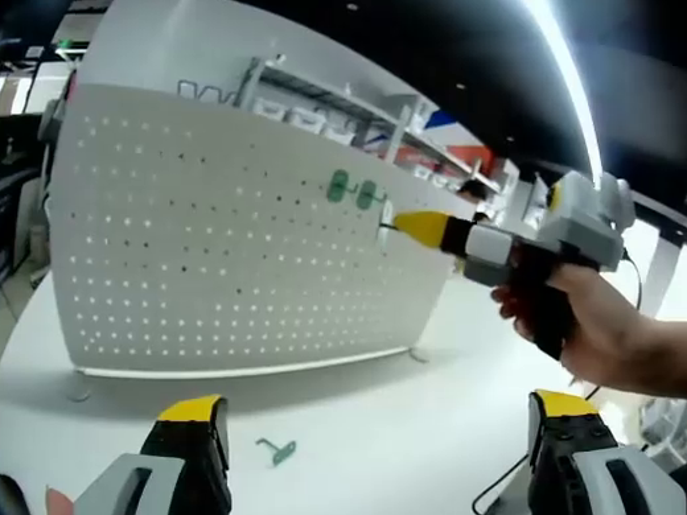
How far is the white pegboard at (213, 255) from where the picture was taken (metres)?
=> About 0.317 m.
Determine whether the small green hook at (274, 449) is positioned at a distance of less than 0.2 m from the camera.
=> Nope.
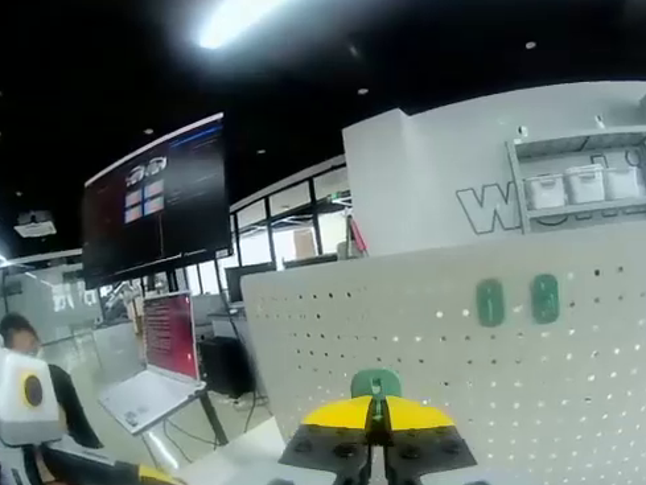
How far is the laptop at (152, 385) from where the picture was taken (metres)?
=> About 0.627 m.
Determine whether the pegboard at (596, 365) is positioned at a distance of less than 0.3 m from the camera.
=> Yep.
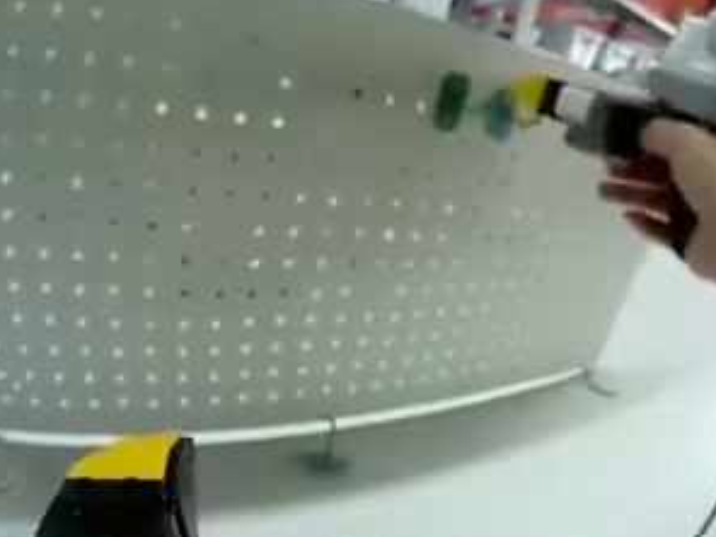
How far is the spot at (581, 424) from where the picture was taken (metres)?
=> About 0.539 m.
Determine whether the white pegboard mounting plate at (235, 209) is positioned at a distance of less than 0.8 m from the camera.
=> Yep.
